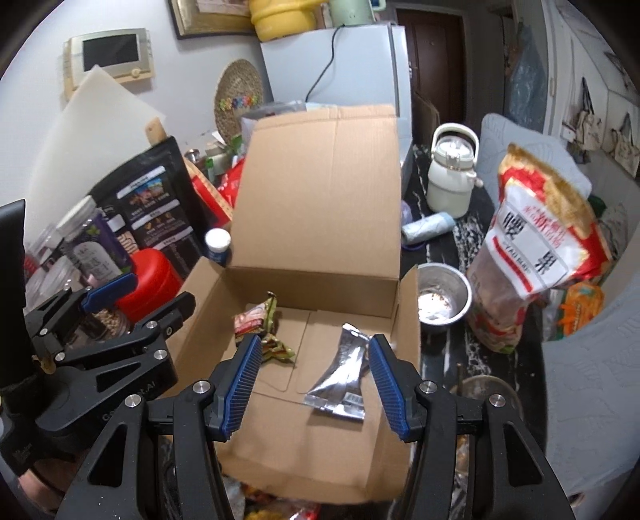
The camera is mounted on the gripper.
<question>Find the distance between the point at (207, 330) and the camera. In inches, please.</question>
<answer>about 11.7in</answer>
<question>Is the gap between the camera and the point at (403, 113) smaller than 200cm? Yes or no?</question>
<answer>yes</answer>
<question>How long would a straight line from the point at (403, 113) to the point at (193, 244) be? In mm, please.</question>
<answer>about 807mm</answer>
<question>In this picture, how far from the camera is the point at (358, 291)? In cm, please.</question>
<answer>about 30.5cm</answer>
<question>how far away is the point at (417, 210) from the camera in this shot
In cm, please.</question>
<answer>about 49.5cm</answer>
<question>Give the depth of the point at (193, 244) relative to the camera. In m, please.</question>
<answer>about 0.349m</answer>
